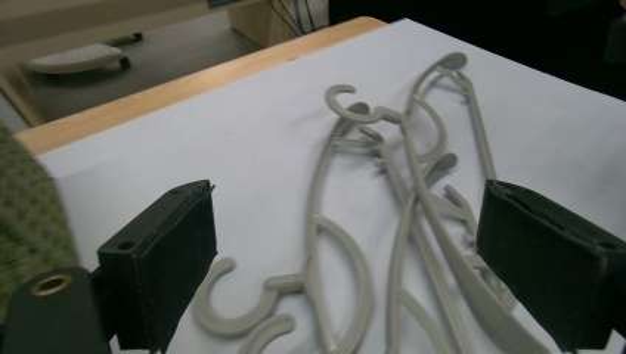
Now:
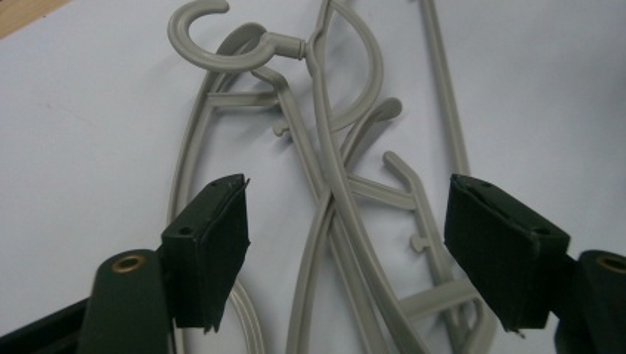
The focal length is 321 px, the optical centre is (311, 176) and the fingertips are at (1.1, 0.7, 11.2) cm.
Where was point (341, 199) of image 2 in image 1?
[426, 199]
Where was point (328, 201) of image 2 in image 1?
[413, 201]
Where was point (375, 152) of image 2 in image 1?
[439, 185]
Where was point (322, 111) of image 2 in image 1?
[412, 150]
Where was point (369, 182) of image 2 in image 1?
[439, 198]
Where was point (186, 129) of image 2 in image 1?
[319, 155]
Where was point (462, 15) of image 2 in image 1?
[498, 117]
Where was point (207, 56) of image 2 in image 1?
[347, 111]
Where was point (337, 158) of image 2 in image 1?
[421, 176]
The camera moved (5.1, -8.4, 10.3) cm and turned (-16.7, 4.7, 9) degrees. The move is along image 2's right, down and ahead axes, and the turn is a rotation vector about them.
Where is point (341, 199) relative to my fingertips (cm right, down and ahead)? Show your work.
Match in image 1: (426, 199)
Lens distortion: small
Corrected for the turn = (426, 199) rotated by (16.7, -4.7, -9) degrees = (395, 89)
Shift in y = 89 - 199 = -110 px
Pixels from centre = 89 - 176 = -87 px
Depth = (focal length · move down - pixels from centre · move ahead) / shift = (321 · (-8.4) - (-87) · 10.3) / (-110) = (-2696.4 - (-896.1)) / (-110) = -1800.3 / (-110) = 16.4 cm
Right of the camera = (x - centre x) · depth / focal length = (341 - 311) · 16.4 / 321 = 1.5 cm
Down from the camera = (y - centre y) · depth / focal length = (199 - 176) · 16.4 / 321 = 1.2 cm
Offset = (right, down, depth) - fingertips = (1.5, 1.2, 16.4) - (1.1, 0.7, 11.2) = (0.4, 0.5, 5.2) cm
Between the fingers? no
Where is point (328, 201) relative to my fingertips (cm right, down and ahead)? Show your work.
Match in image 1: (413, 201)
Lens distortion: small
Corrected for the turn = (413, 201) rotated by (16.7, -4.7, -9) degrees = (382, 93)
Shift in y = 93 - 201 = -108 px
Pixels from centre = 93 - 176 = -83 px
Depth = (focal length · move down - pixels from centre · move ahead) / shift = (321 · (-8.4) - (-83) · 10.3) / (-108) = (-2696.4 - (-854.9)) / (-108) = -1841.5 / (-108) = 17.1 cm
Right of the camera = (x - centre x) · depth / focal length = (328 - 311) · 17.1 / 321 = 0.9 cm
Down from the camera = (y - centre y) · depth / focal length = (201 - 176) · 17.1 / 321 = 1.3 cm
Offset = (right, down, depth) - fingertips = (0.9, 1.3, 17.1) - (1.1, 0.7, 11.2) = (-0.2, 0.6, 5.9) cm
Between the fingers? no
